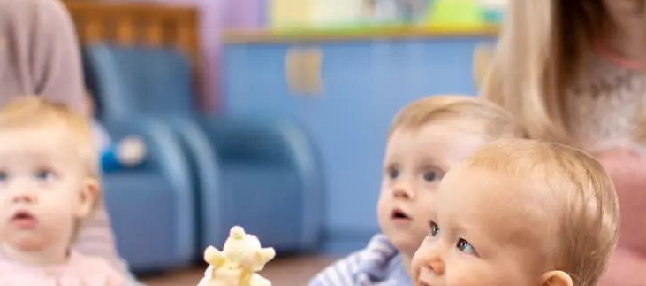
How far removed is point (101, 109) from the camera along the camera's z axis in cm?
472

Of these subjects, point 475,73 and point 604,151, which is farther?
point 475,73

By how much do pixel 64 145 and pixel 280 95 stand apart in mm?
3493

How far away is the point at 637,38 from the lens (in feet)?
5.61

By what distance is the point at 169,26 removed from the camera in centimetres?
523

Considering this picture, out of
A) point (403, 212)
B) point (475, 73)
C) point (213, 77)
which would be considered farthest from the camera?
point (213, 77)

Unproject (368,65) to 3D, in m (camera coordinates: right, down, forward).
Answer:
(0.18, -0.30, 4.84)

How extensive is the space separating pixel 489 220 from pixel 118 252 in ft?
10.3

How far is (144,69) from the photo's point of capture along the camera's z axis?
4912mm

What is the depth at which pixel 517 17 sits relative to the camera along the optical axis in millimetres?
1748

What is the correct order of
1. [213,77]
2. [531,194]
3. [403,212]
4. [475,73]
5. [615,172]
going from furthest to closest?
[213,77]
[475,73]
[615,172]
[403,212]
[531,194]

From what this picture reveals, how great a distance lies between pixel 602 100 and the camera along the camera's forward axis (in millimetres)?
1724

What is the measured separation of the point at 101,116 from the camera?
4.70m

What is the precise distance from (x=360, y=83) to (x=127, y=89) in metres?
0.89

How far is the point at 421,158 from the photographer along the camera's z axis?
4.59ft

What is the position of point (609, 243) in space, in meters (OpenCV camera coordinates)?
(0.26, 0.09, 1.13)

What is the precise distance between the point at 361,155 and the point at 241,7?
1199 millimetres

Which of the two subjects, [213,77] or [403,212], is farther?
[213,77]

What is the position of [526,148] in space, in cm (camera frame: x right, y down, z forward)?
(18, 0, 112)

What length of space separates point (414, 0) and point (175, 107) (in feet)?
3.62

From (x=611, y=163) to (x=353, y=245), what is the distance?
10.8ft

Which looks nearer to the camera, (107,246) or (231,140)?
(107,246)

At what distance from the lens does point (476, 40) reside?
14.9 ft
